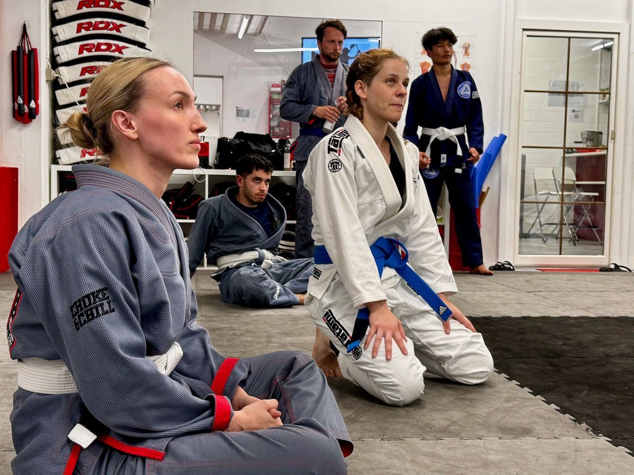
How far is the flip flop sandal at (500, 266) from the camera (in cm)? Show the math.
Endpoints: (489, 268), (514, 268)
Physical span ≈ 23.5 cm
Apparent span = 514 - 489 = 25 px
Focal length ≈ 670 px
Distance = focal length * physical span / apparent span = 670 * 23.5 / 25 = 629.8 cm
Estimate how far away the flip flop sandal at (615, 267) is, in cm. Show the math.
Endpoints: (598, 269), (632, 270)
Physical span ≈ 31.2 cm
Apparent span = sqrt((632 - 598)^2 + (270 - 269)^2) = 34 px
Distance = focal length * physical span / apparent span = 670 * 31.2 / 34 = 614.8 cm
